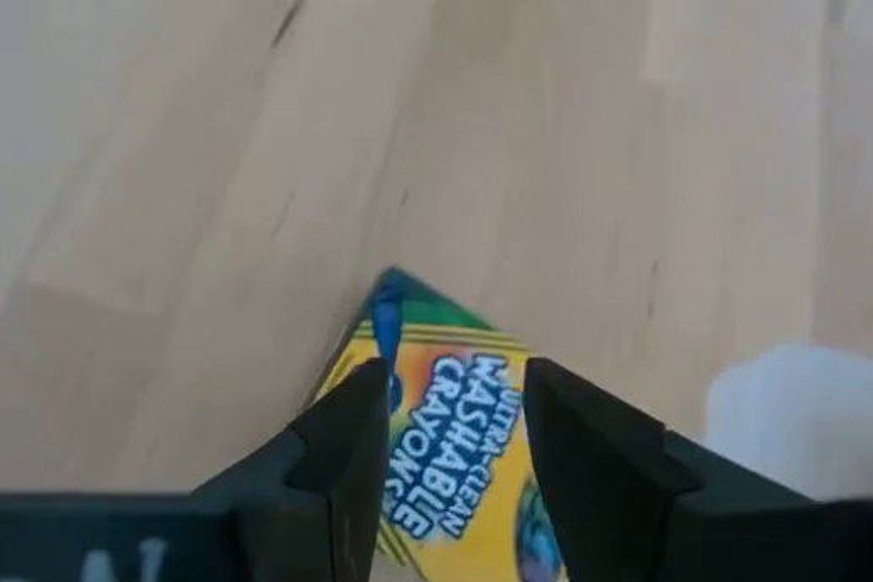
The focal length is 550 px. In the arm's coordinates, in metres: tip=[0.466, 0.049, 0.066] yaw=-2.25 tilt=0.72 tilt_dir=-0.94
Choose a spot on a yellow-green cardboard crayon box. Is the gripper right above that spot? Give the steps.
Yellow-green cardboard crayon box: pixel (451, 442)
Spot straight below the gripper: (408, 420)
Offset right in the picture ≈ 0.012 m
Offset up in the picture ≈ -0.005 m
Picture right, in the arm's axes = (cos(yaw), sin(yaw)) = (cos(-2.25), sin(-2.25)) = (-0.628, -0.778)
Picture up, in the arm's axes = (-sin(yaw), cos(yaw)) = (0.778, -0.628)
Move = offset right * picture right + offset up * picture up = 0.012 * (-0.628, -0.778) + (-0.005) * (0.778, -0.628) = (-0.011, -0.006) m
Target = tip + move = (0.466, 0.049) + (-0.011, -0.006) = (0.455, 0.043) m
Length of the move = sqrt((-0.011)^2 + (-0.006)^2) = 0.013 m
Lined up (within 0.02 m)? 0.013 < 0.02, so yes
